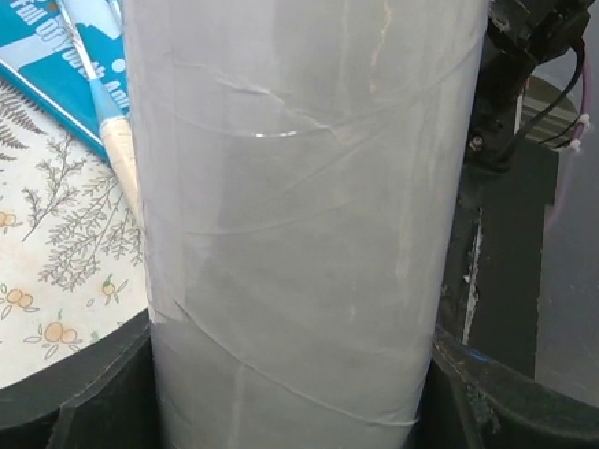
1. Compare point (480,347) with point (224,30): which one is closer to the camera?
point (224,30)
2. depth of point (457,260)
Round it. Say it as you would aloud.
forty-two centimetres
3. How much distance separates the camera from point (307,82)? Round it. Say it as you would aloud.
seven centimetres
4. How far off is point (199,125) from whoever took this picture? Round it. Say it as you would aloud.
seven centimetres
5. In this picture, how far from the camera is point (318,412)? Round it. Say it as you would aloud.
nine centimetres
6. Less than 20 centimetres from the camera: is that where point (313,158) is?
yes
